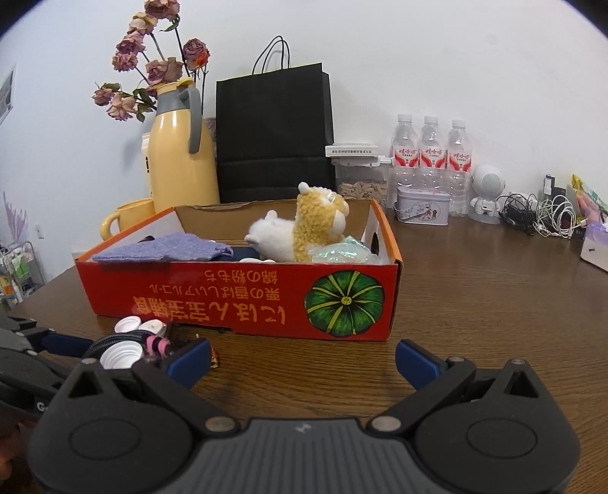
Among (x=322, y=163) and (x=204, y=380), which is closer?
(x=204, y=380)

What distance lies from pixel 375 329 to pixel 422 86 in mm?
599

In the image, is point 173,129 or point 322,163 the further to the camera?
point 322,163

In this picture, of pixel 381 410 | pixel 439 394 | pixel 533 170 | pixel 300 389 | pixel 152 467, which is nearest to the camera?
pixel 152 467

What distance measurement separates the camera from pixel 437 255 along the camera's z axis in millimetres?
382

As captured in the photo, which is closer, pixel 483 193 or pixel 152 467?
pixel 152 467

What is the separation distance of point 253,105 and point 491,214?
0.59 metres

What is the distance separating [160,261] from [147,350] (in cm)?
7.3

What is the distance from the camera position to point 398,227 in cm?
50.0

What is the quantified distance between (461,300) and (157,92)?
24.61 inches

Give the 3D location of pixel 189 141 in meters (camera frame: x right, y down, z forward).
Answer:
(-0.206, -0.238, 0.435)

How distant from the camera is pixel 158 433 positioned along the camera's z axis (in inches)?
1.87

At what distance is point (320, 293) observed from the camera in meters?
0.20

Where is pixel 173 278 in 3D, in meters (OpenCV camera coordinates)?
(-0.109, 0.003, 0.218)

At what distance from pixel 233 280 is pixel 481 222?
569 millimetres

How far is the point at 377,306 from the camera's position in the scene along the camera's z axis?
8.03 inches

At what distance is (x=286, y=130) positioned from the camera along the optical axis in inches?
20.68

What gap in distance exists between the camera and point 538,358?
0.570 ft

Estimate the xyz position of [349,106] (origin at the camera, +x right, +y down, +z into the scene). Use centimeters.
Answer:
(10.4, -39.0, 57.1)

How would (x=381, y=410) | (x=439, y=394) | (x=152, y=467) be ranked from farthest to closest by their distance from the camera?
(x=381, y=410) → (x=439, y=394) → (x=152, y=467)

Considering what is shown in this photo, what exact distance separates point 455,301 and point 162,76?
2.150 ft

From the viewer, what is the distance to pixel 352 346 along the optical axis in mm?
219

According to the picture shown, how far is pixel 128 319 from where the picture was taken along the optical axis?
0.24 meters
